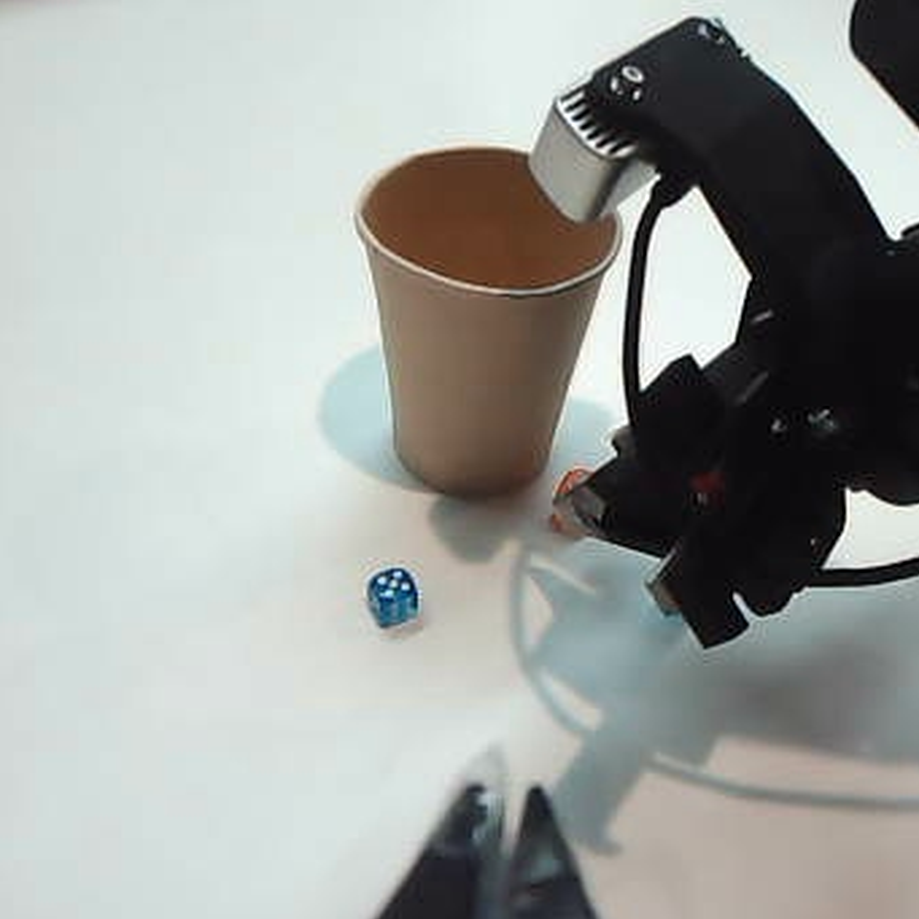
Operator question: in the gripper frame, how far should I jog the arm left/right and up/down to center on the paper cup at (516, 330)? left 0.021m, down 0.080m
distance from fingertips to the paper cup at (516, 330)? 0.246m
